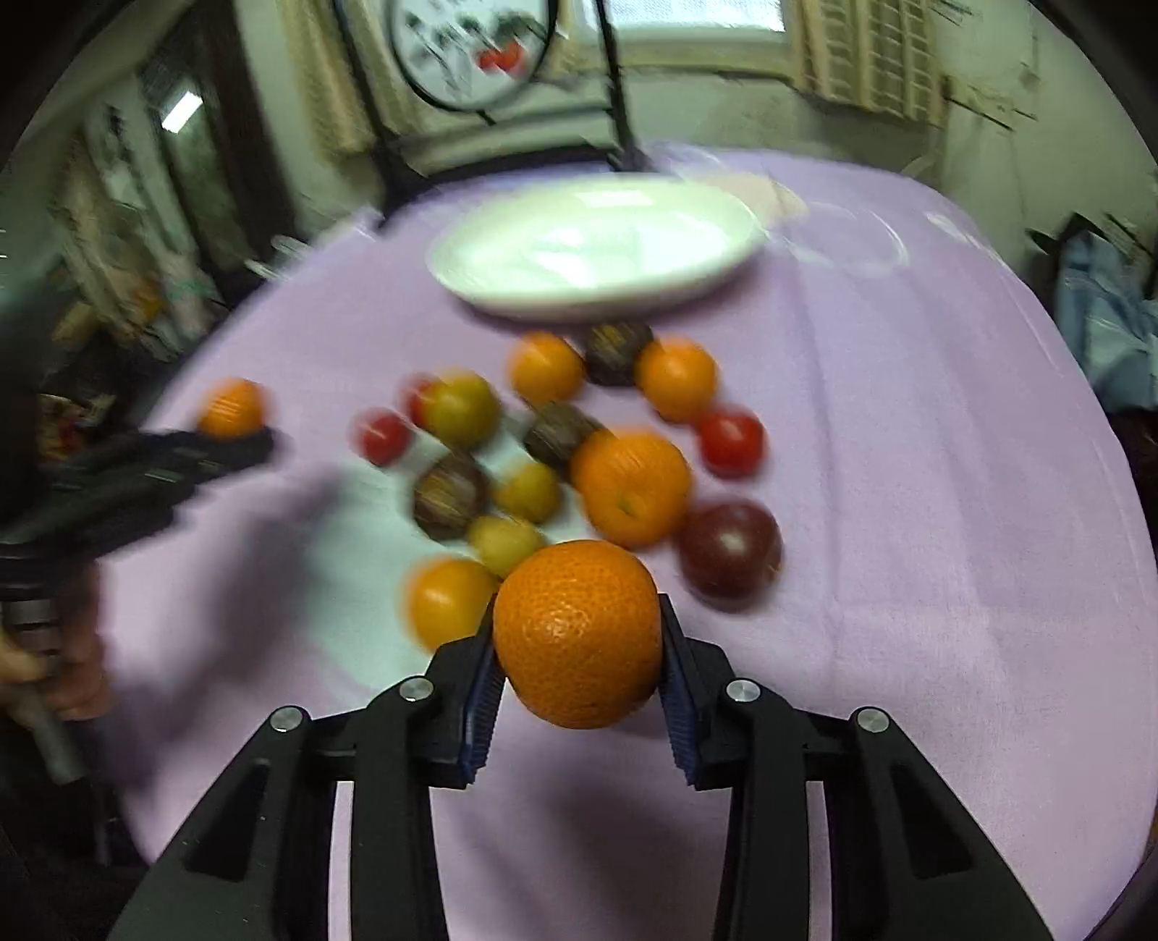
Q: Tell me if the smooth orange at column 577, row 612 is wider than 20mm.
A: yes
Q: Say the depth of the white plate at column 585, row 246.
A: Close to 325mm.
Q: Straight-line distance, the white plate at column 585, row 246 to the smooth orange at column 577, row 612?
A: The distance is about 327mm.
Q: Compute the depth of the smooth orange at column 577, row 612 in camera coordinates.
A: Roughly 88mm from the viewpoint.
